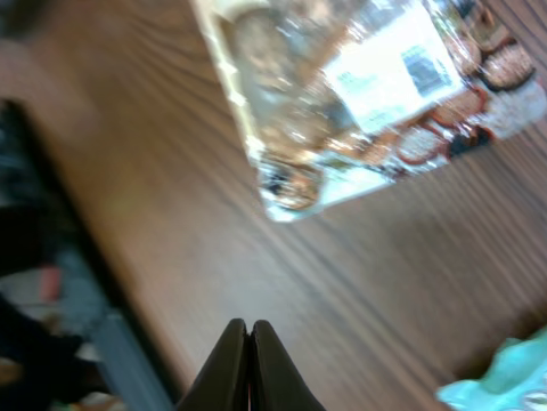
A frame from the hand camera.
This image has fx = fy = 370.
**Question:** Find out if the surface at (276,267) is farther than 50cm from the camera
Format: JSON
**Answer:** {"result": false}

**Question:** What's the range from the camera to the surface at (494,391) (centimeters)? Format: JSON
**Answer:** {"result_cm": 19.9}

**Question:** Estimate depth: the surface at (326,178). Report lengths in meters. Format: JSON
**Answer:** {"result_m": 0.221}

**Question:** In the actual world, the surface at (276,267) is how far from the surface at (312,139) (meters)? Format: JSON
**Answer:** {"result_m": 0.096}

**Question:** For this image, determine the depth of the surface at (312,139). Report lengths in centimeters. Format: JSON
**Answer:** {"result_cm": 21.5}

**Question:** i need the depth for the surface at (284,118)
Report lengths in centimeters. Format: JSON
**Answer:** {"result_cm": 22.2}

